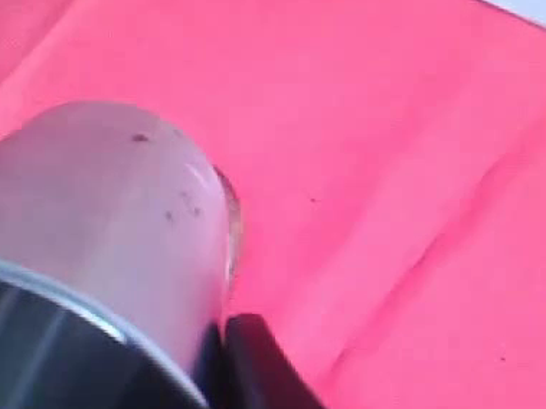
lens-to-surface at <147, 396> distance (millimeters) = 89
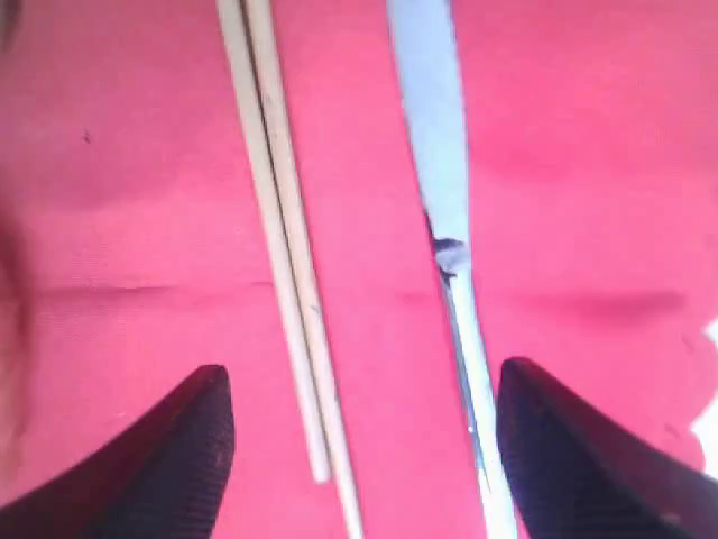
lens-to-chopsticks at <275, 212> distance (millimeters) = 166
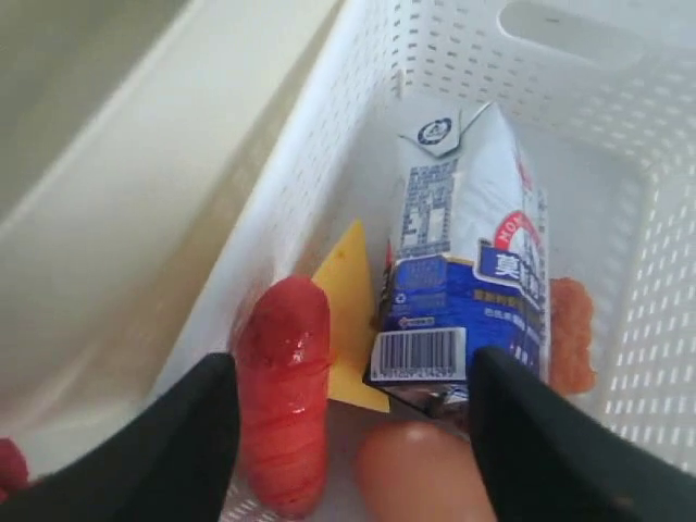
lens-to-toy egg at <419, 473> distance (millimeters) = 173
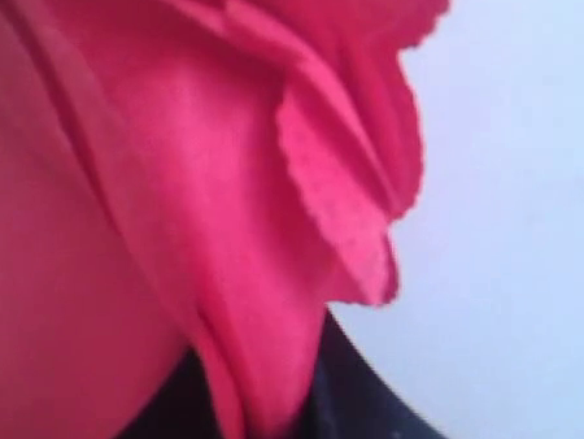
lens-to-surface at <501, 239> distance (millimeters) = 111
